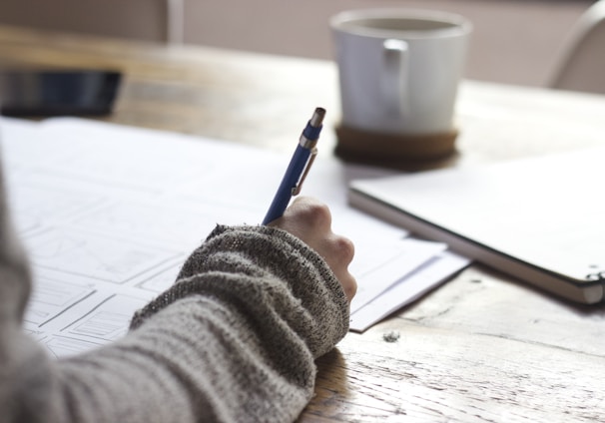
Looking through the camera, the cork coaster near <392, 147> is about 0.94 meters away.
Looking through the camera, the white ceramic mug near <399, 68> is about 0.90 meters away.
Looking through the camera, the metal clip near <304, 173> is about 0.66 meters away.
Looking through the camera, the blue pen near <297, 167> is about 0.65 meters away.
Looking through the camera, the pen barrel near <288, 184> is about 0.65 meters away.
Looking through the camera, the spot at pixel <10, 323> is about 0.49 meters away.
